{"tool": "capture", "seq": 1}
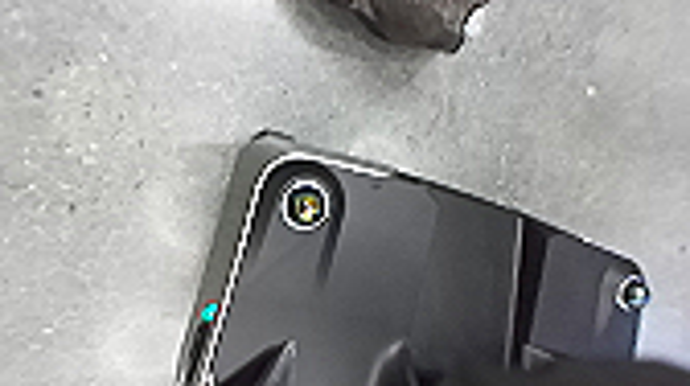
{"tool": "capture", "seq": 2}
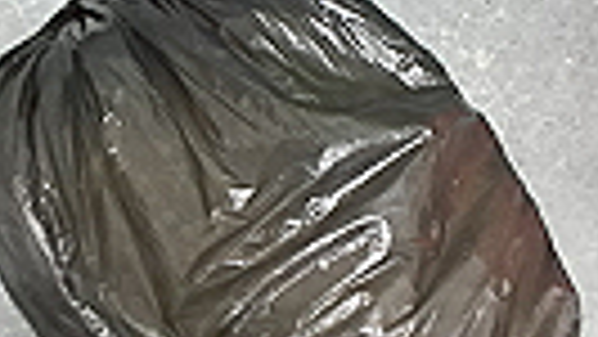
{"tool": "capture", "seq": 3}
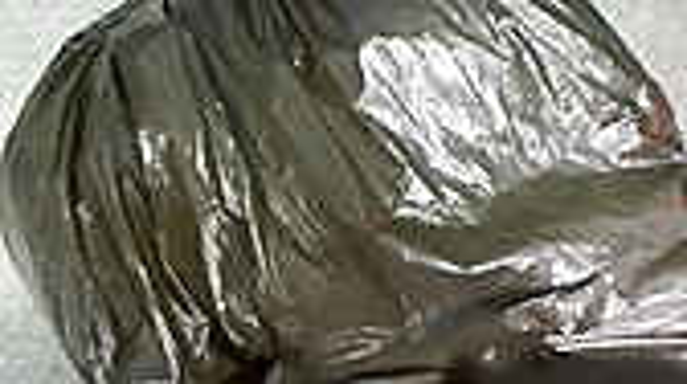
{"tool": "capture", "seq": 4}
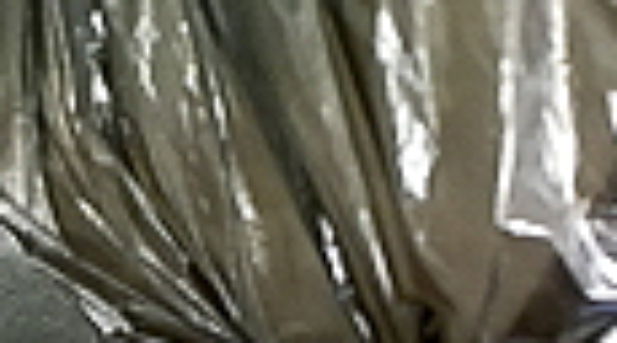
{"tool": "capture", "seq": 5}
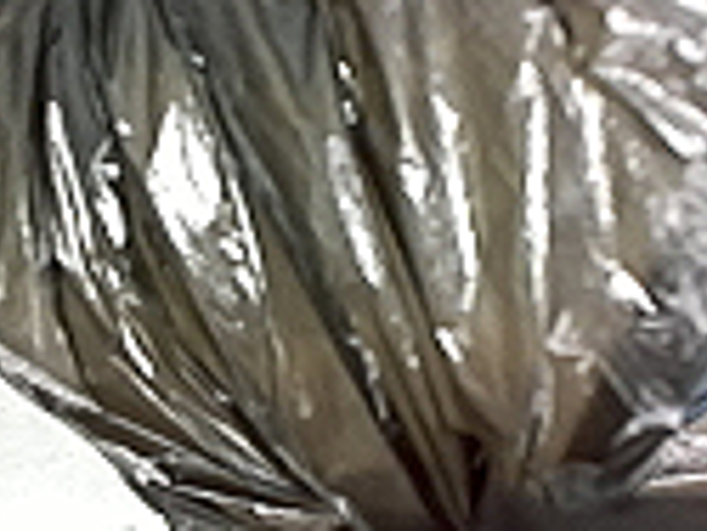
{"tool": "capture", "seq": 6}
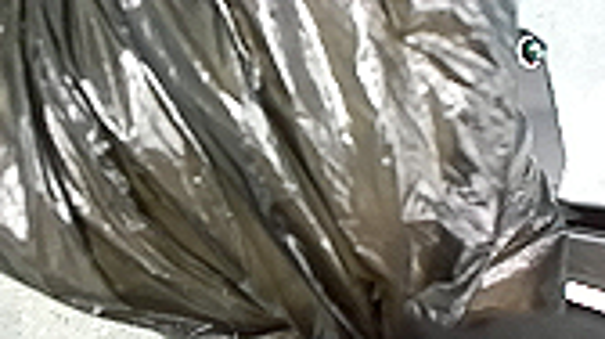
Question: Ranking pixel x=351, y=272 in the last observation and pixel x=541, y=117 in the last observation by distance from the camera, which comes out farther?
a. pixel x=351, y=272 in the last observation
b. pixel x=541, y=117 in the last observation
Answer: b

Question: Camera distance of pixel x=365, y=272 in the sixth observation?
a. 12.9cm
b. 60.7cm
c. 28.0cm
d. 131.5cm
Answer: a

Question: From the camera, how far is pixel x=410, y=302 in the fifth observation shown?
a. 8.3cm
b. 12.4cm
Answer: b

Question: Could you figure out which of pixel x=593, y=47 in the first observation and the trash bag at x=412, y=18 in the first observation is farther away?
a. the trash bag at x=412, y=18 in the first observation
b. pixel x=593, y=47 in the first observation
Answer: b

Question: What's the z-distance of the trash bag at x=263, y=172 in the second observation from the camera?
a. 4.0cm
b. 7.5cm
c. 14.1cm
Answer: c

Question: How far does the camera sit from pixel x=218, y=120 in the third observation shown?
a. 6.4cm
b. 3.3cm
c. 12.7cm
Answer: c

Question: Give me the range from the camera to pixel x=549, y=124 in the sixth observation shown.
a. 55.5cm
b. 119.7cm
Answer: a

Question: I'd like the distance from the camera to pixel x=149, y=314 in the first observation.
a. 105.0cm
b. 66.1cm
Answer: b

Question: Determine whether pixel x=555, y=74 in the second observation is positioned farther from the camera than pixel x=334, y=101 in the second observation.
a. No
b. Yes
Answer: b

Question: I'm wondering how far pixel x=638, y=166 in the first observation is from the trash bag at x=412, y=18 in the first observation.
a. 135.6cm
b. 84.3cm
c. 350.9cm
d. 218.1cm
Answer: b

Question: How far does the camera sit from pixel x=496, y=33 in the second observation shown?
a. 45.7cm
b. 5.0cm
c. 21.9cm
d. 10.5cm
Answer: a

